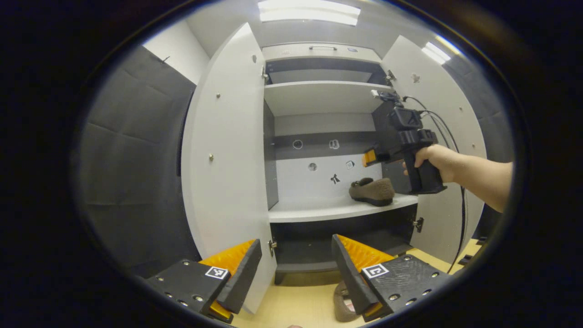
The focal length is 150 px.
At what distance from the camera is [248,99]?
29.3 cm

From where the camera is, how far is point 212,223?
0.146m

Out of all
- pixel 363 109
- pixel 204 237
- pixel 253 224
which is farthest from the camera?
pixel 363 109

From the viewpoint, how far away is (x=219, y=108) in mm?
179

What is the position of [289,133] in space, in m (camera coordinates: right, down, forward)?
(-0.005, -0.175, 0.646)

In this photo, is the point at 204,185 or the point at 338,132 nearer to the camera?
the point at 204,185

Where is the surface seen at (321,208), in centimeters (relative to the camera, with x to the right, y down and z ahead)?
(10.2, 15.6, 45.7)

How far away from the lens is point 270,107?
579mm

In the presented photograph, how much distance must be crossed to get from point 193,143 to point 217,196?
83 millimetres

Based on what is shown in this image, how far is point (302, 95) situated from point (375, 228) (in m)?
0.747

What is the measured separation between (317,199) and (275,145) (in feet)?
1.093

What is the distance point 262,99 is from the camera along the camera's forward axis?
0.413 meters

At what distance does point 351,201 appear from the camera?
50.0 centimetres

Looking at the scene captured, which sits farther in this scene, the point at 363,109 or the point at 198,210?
the point at 363,109

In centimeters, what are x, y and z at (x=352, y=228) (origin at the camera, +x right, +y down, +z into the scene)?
(29.5, 33.3, 60.0)

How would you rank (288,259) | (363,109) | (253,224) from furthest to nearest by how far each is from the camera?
(363,109) > (288,259) > (253,224)

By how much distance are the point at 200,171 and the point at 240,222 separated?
0.130 meters

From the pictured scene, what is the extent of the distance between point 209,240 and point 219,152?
0.130 meters

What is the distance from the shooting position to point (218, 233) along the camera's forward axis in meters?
0.152

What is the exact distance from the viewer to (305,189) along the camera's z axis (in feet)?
2.065

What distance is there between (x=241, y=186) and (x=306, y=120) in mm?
520

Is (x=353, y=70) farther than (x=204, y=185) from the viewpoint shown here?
Yes

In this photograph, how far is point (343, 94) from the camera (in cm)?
48.8
